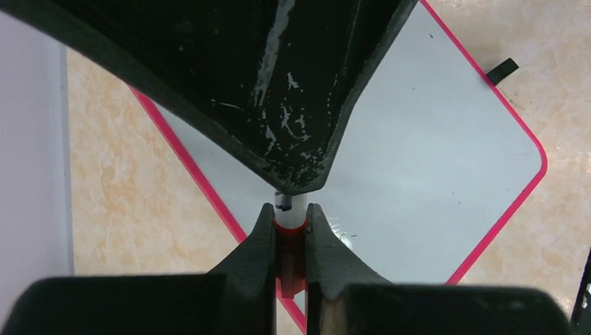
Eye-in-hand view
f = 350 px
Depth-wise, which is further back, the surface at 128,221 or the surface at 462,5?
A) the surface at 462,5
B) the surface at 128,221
B

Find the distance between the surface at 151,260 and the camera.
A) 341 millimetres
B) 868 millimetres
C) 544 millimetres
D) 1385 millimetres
C

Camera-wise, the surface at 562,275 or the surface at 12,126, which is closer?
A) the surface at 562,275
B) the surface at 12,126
A

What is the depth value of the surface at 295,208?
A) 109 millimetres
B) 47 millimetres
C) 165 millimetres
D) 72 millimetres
A

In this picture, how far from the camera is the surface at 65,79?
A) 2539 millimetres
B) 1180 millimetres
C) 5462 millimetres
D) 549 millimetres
D

